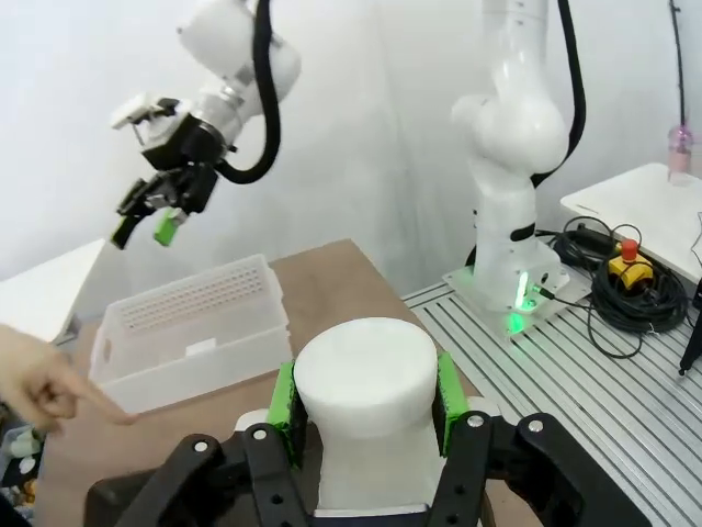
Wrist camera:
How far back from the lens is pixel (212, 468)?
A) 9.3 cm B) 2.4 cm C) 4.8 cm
A)
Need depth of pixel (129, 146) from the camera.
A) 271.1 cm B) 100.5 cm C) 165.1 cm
B)
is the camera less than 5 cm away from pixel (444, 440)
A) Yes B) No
B)
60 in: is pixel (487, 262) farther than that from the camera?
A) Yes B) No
B)
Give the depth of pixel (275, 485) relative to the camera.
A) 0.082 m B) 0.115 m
A)
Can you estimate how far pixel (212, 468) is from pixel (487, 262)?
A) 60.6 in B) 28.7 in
B)
